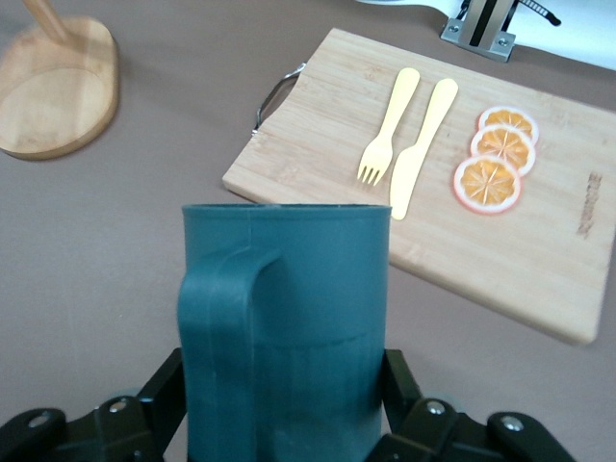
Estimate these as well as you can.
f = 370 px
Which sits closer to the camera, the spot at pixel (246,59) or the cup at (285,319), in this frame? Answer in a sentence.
When the spot at pixel (246,59) and the cup at (285,319) are compared by distance to the camera, the closer is the cup at (285,319).
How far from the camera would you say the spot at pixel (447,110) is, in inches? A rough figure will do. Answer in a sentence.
The distance between the lens and the spot at pixel (447,110) is 14 in.
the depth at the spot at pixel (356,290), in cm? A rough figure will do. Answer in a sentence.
The estimated depth of the spot at pixel (356,290) from the camera is 12 cm.
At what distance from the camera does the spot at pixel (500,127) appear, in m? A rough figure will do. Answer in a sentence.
From the viewpoint of this photo, the spot at pixel (500,127) is 0.35 m away.
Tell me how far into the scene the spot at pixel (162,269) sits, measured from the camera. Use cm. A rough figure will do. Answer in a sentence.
In this image, the depth of the spot at pixel (162,269) is roughly 32 cm.
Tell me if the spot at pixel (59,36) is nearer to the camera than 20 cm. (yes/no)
No.
